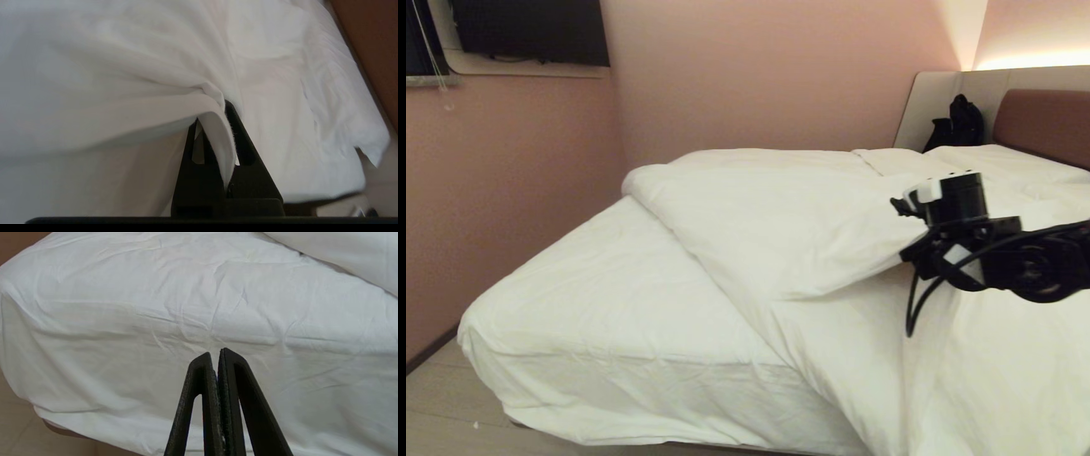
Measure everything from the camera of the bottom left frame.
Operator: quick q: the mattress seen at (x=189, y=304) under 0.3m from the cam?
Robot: No
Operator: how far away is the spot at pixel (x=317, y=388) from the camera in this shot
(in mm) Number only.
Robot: 528
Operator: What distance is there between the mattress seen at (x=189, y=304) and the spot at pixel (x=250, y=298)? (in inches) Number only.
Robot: 3.5
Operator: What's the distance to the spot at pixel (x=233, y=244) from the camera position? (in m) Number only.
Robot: 0.706
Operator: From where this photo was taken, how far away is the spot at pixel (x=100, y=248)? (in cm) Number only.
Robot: 63.4
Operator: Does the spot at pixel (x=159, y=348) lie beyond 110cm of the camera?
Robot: No
